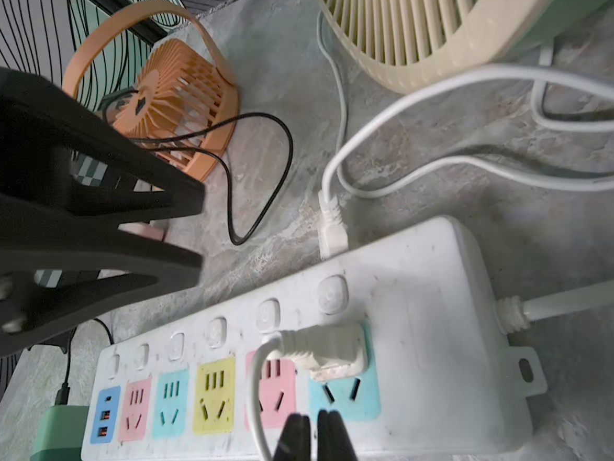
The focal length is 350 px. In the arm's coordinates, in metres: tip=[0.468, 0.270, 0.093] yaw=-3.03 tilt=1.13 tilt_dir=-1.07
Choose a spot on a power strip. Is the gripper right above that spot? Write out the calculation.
Power strip: at (438, 396)
Spot straight below the gripper: (387, 434)
Error right in the picture ≈ 0.020 m
Error up in the picture ≈ 0.011 m
Picture right, in the arm's axes = (cos(yaw), sin(yaw)) = (cos(-3.03), sin(-3.03)) = (-0.994, -0.111)
Picture up, in the arm's axes = (-sin(yaw), cos(yaw)) = (0.111, -0.994)
Move = error right × picture right + error up × picture up = 0.020 × (-0.994, -0.111) + 0.011 × (0.111, -0.994) = (-0.019, -0.013) m
New position = tip + move = (0.468, 0.270) + (-0.019, -0.013) = (0.449, 0.257) m
Length of the move = √((-0.019)² + (-0.013)²) = 0.023 m
Lined up (within 0.02 m)? 0.023 ≥ 0.02, so no
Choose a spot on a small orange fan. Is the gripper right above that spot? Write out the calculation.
Small orange fan: at (183, 99)
Spot straight below the gripper: (387, 434)
Error right in the picture ≈ -0.150 m
Error up in the picture ≈ 0.239 m
Picture right, in the arm's axes = (cos(yaw), sin(yaw)) = (cos(-3.03), sin(-3.03)) = (-0.994, -0.111)
Picture up, in the arm's axes = (-sin(yaw), cos(yaw)) = (0.111, -0.994)
Move = error right × picture right + error up × picture up = -0.150 × (-0.994, -0.111) + 0.239 × (0.111, -0.994) = (0.176, -0.221) m
New position = tip + move = (0.468, 0.270) + (0.176, -0.221) = (0.644, 0.049) m
Length of the move = √(0.176² + (-0.221)²) = 0.283 m
Lined up (within 0.02 m)? 0.283 ≥ 0.02, so no
